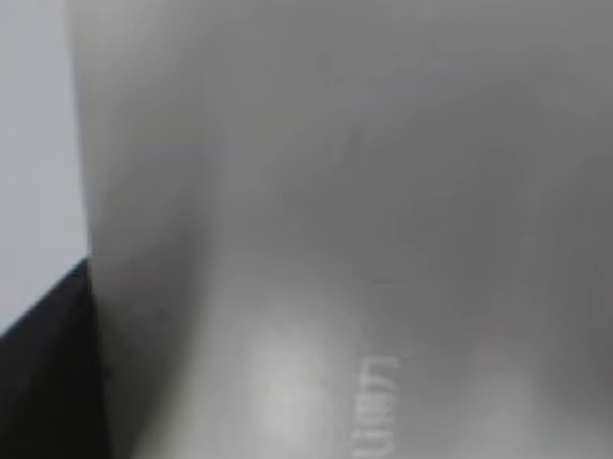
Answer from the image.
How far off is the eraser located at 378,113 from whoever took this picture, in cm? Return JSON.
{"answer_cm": 9}

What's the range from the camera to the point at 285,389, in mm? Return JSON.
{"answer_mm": 105}

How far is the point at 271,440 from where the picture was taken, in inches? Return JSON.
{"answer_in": 4}

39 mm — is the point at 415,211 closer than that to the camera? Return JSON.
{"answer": false}

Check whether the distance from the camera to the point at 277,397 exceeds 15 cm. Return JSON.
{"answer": false}

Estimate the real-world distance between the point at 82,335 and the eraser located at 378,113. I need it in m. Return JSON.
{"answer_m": 0.04}

